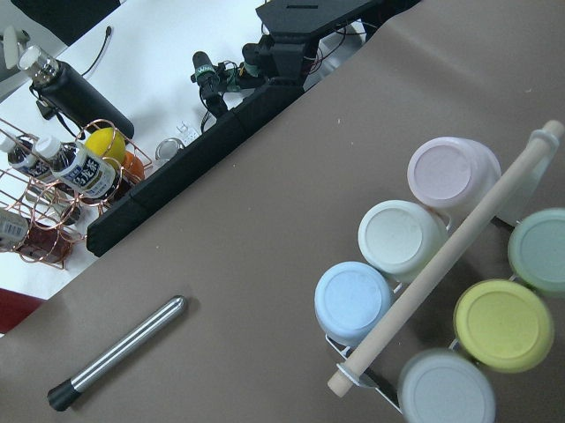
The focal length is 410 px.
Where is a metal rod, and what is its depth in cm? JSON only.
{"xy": [116, 356], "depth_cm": 51.6}
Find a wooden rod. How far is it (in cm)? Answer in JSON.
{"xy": [447, 259], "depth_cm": 28.6}
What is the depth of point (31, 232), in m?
0.673
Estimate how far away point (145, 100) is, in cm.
87.1
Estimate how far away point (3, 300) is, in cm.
59.8
